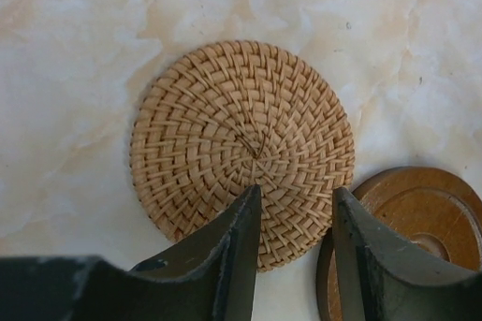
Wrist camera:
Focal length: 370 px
Need the left-right offset of the woven coaster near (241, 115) wrt the fingertips.
(A) 2.4 cm right (B) 2.4 cm left
=> (B) 2.4 cm left
How far forward must the end effector still travel before its fingertips draw even with the woven coaster?
(A) 3.0 cm (B) 1.8 cm
=> (A) 3.0 cm
